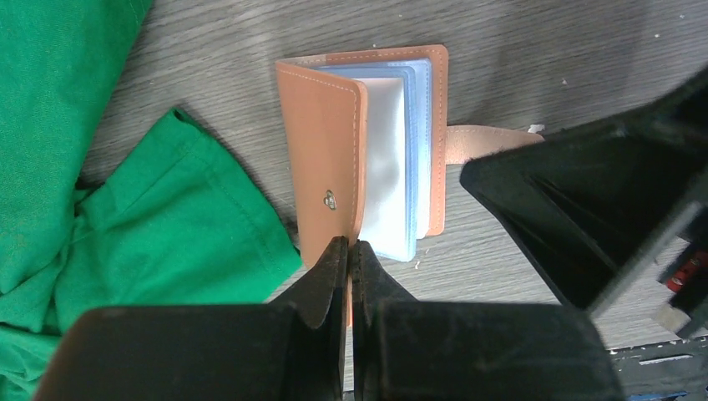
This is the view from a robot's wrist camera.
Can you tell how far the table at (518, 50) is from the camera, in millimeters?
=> 176
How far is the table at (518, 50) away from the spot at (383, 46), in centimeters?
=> 6.7
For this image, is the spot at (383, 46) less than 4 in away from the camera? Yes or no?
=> no
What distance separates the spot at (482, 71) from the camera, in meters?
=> 0.180
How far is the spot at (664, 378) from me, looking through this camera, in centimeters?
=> 29.3
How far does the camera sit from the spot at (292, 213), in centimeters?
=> 21.6
